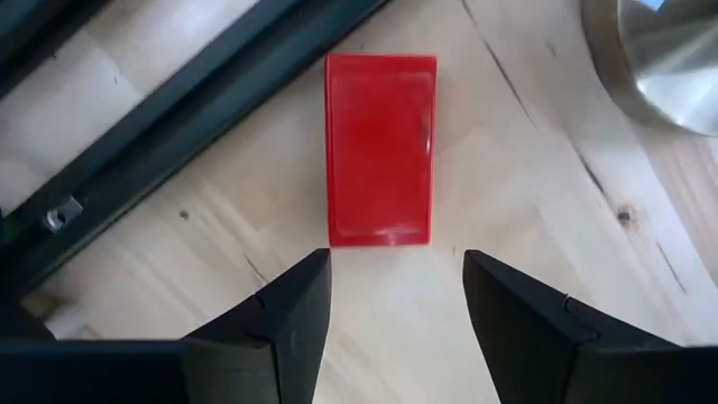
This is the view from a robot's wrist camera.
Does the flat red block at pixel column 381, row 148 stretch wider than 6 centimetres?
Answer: no
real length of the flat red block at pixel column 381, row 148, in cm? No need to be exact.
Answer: Maybe 6 centimetres.
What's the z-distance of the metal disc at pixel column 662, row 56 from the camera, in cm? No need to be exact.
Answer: 12 centimetres from the camera.
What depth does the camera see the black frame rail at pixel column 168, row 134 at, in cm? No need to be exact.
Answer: It's roughly 11 centimetres from the lens.
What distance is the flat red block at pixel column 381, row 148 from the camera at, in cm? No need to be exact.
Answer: About 12 centimetres.
